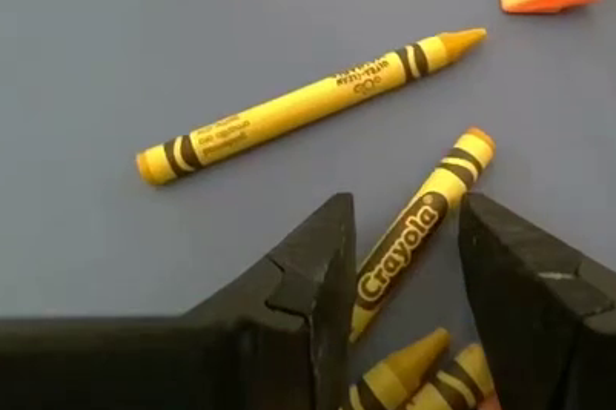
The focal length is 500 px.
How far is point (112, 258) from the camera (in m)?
0.112
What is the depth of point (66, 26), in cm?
14.3
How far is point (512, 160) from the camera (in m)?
0.119
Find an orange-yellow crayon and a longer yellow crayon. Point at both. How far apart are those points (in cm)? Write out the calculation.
Orange-yellow crayon: at (410, 238), depth ≈ 10.6 cm
Longer yellow crayon: at (308, 105), depth ≈ 12.1 cm
Gap in the image plane ≈ 3.7 cm
Depth gap = 12.1 - 10.6 = 1.5 cm
Straight-line distance = √(gap in the image plane² + depth gap²) = √(3.7² + 1.5²) = 4.0 cm
